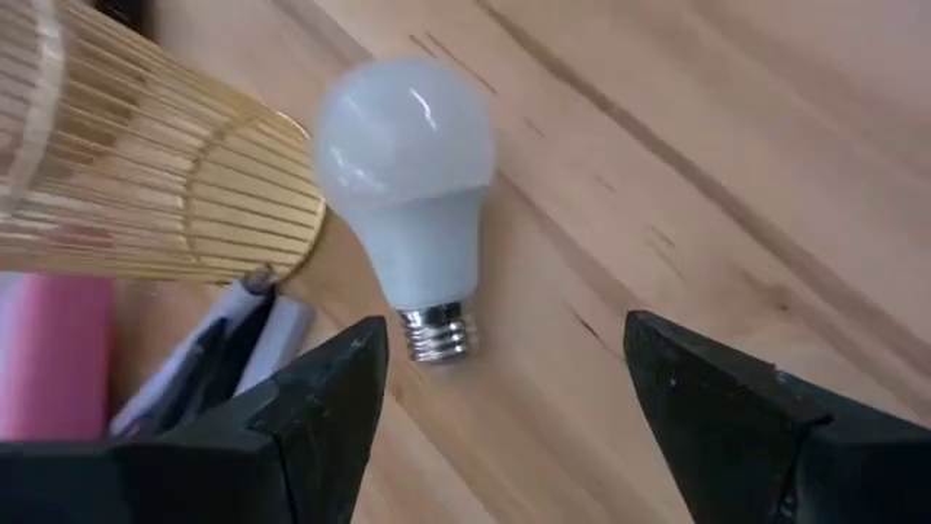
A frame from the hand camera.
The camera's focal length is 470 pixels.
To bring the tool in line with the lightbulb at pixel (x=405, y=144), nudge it left.
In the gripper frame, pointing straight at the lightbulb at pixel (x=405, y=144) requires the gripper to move up.
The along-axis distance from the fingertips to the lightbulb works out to 0.039 meters.
